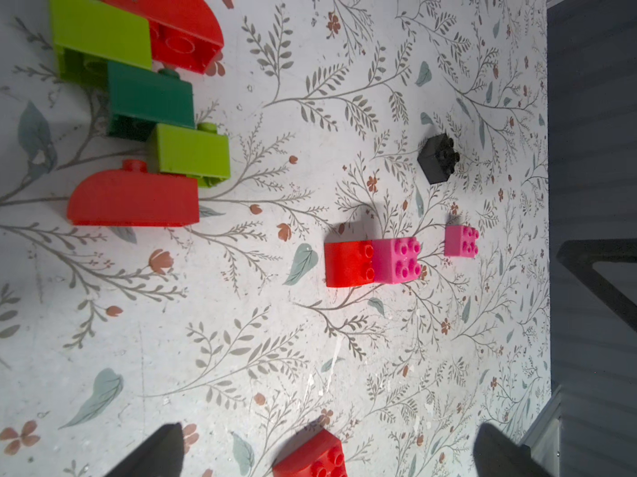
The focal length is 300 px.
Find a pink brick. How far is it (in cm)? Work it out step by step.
Location: (395, 252)
Edge pixels: (372, 261), (417, 259)
Size in pixels = √((417 − 372)² + (261 − 259)²) = 45 px
Physical size ≈ 3.6 cm
Depth = focal length × physical size ÷ size in pixels = 300 × 3.6 ÷ 45 = 24.0 cm
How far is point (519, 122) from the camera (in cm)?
45.3
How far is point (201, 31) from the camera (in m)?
0.138
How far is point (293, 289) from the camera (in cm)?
21.2
